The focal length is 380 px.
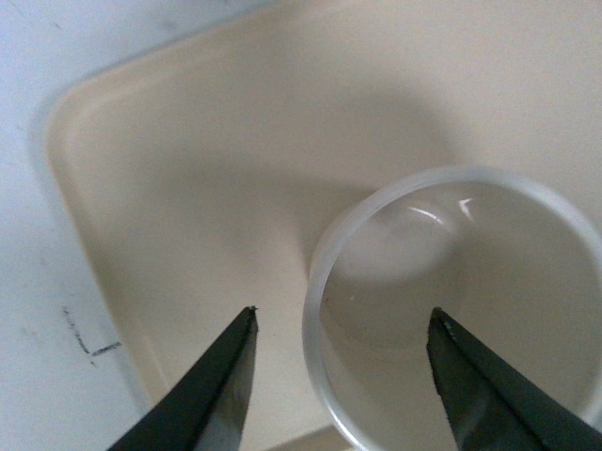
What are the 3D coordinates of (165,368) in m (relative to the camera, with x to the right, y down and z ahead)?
(-0.068, 0.069, 0.187)

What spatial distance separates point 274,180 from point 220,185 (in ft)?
0.09

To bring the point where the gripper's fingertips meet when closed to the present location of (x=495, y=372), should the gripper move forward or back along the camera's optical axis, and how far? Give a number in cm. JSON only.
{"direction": "back", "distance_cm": 2.7}

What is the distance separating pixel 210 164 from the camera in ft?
0.61

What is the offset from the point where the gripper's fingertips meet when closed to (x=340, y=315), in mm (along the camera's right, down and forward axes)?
(10, 20, 81)

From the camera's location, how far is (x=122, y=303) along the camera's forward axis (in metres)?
0.19

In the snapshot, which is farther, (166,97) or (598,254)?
(166,97)

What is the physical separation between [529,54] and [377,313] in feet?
0.49

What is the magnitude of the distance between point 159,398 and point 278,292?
8.1 cm

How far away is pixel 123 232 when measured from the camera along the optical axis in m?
0.18

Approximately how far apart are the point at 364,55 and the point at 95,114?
136 mm

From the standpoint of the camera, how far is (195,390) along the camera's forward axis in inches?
2.73

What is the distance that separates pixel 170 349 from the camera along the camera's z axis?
18.7cm

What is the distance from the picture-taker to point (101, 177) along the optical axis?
185 millimetres

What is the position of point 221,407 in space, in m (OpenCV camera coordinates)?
(-0.015, 0.033, 0.071)

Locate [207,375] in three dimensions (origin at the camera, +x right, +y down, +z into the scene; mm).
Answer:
(-18, 28, 73)

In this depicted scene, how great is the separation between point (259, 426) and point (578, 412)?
0.14m

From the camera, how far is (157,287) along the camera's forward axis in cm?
18.6

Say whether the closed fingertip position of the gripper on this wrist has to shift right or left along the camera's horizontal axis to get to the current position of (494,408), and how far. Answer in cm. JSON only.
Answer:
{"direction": "right", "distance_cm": 2.8}

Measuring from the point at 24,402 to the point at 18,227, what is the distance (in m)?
0.09

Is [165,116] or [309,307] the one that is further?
[165,116]

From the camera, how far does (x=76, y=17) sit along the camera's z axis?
182 millimetres

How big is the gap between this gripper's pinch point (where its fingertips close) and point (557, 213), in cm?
7.3

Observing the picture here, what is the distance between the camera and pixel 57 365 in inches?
7.41
